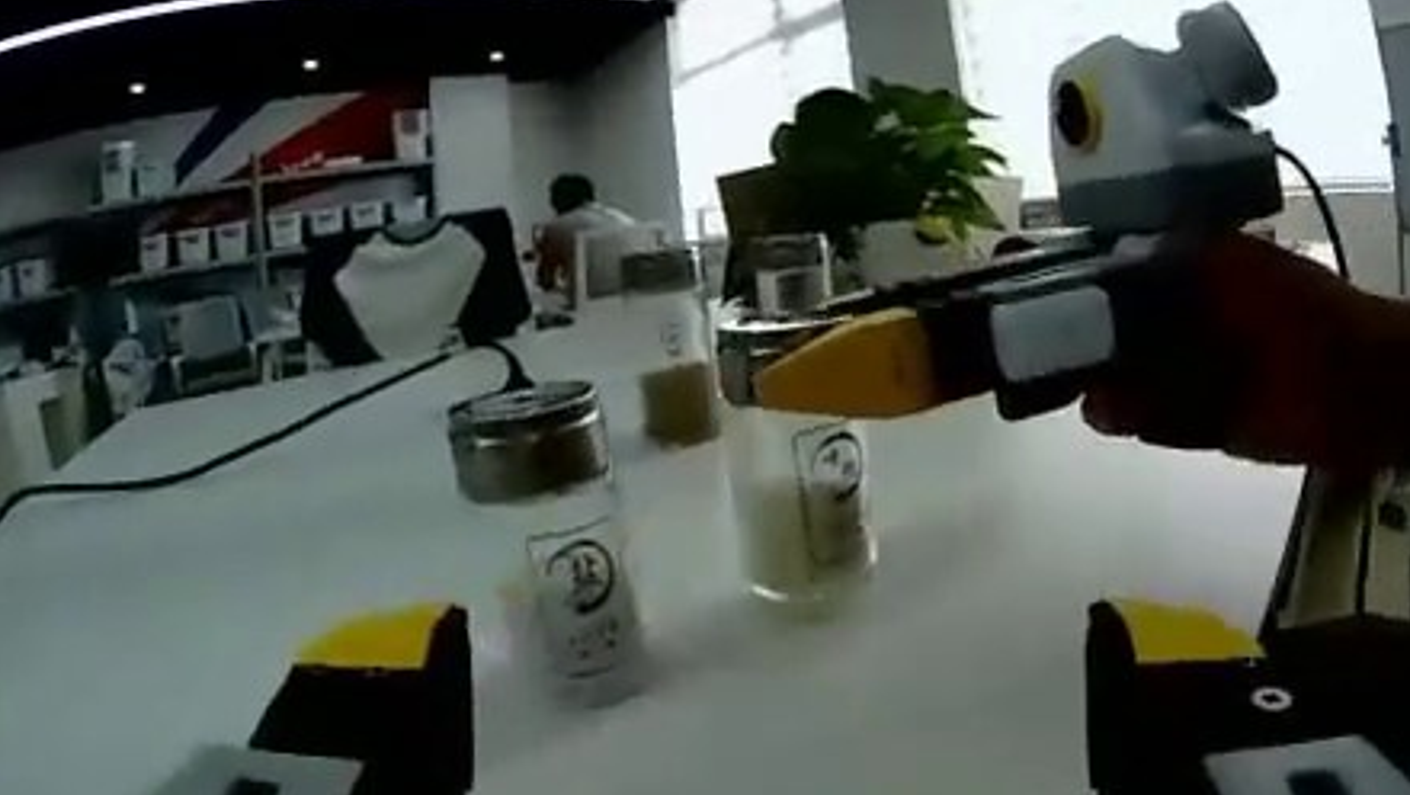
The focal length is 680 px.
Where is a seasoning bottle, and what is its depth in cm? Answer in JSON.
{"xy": [796, 466], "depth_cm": 19.7}
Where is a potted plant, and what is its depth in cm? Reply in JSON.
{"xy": [879, 168], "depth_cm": 101.7}
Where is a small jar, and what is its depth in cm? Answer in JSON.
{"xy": [530, 456], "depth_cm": 15.7}
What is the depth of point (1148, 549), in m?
0.214
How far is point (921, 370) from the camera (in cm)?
17.2
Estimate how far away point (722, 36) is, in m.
3.981
